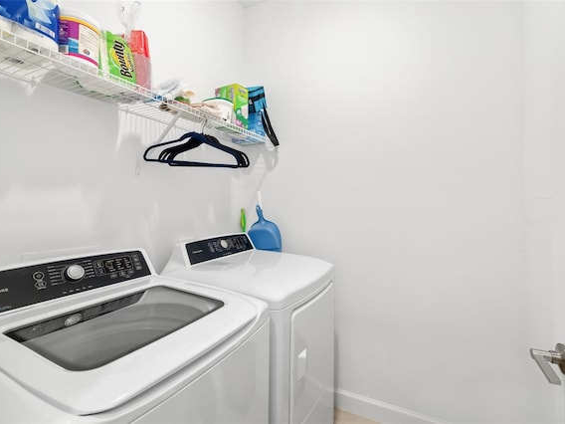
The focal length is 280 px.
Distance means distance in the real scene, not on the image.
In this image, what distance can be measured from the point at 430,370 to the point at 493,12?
6.66 feet

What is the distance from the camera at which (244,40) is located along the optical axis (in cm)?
229

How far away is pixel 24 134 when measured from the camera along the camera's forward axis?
1.06 meters

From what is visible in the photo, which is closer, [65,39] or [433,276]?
[65,39]

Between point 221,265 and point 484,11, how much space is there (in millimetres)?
1967

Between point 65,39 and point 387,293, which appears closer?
point 65,39

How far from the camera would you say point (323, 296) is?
4.70ft

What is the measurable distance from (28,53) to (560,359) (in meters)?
1.67

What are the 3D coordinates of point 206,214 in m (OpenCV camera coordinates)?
(-0.51, 0.02, 1.91)

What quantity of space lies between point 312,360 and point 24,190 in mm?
1371

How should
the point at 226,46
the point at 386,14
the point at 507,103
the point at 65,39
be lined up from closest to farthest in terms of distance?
the point at 65,39, the point at 507,103, the point at 386,14, the point at 226,46

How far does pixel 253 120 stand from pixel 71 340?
1590 millimetres

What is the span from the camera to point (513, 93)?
4.78 ft

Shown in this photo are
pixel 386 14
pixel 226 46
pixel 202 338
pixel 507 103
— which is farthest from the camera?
pixel 226 46

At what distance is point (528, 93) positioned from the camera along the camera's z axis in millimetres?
1313

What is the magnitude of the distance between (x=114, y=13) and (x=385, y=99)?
151 cm

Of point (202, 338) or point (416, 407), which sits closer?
point (202, 338)

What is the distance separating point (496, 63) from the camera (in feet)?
4.89

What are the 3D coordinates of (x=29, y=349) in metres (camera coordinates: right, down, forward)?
(-0.60, 0.32, 0.68)

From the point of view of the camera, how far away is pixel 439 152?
1631mm

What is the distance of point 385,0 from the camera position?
1764 mm

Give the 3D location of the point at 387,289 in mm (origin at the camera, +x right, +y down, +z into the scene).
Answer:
(663, 486, 1777)

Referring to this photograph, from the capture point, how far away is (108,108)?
4.37ft
